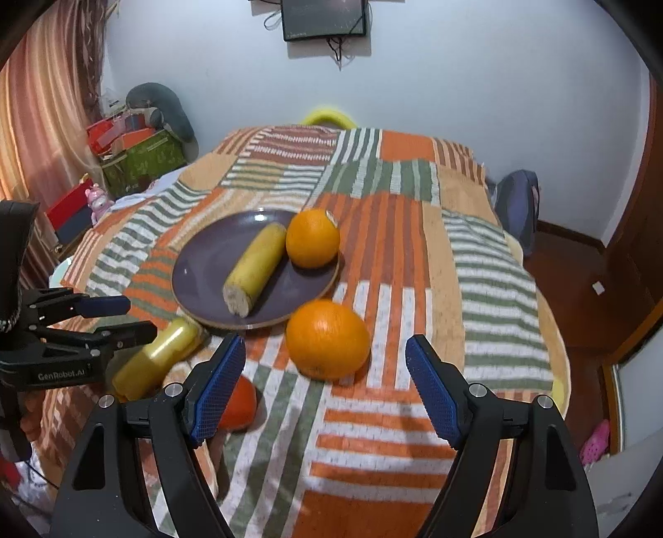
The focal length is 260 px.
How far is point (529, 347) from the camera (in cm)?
19.8
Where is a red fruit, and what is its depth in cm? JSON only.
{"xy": [238, 404], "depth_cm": 15.3}
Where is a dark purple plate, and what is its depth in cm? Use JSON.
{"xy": [206, 265], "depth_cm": 28.5}
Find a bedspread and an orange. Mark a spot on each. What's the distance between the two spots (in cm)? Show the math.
Bedspread: at (414, 257), depth: about 28.7 cm
Orange: at (313, 238), depth: about 25.1 cm
Difference across the image: about 11.7 cm
Depth difference = 28.7 - 25.1 = 3.6 cm
Straight-line distance = sqrt(difference across the image^2 + depth difference^2) = sqrt(11.7^2 + 3.6^2) = 12.2 cm
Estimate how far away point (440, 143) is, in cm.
47.0
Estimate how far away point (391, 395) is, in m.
0.187
